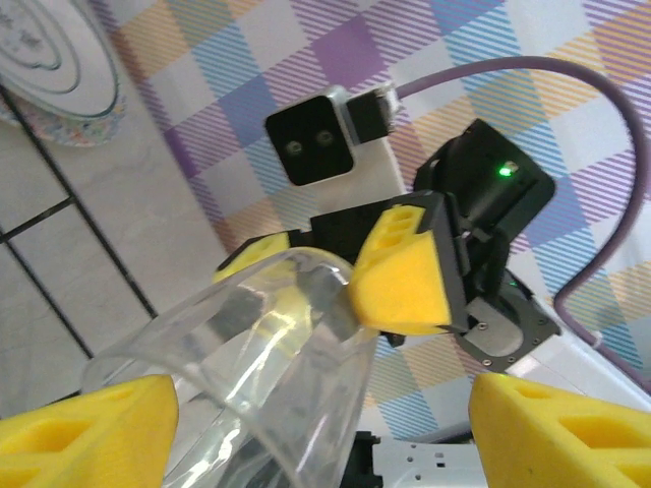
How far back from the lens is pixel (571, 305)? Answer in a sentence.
Along the camera's viewing axis, pixel (571, 305) is 64.6 centimetres out.
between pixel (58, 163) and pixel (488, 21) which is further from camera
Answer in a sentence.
Of pixel (58, 163) and pixel (488, 21), the one sitting further away is pixel (488, 21).
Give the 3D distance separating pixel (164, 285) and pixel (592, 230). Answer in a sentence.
Taking depth into account, pixel (164, 285) and pixel (592, 230) are 62.2 centimetres apart.
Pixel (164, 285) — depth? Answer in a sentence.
The z-distance from the camera to pixel (164, 285) is 46.2 centimetres.
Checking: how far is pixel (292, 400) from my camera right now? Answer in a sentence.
The distance from the camera to pixel (292, 400) is 9.1 centimetres.
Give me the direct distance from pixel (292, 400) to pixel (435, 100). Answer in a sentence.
Pixel (435, 100) lies at a distance from pixel (292, 400) of about 59.6 centimetres.
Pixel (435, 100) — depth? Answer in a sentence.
The distance from the camera to pixel (435, 100) is 59.8 centimetres.
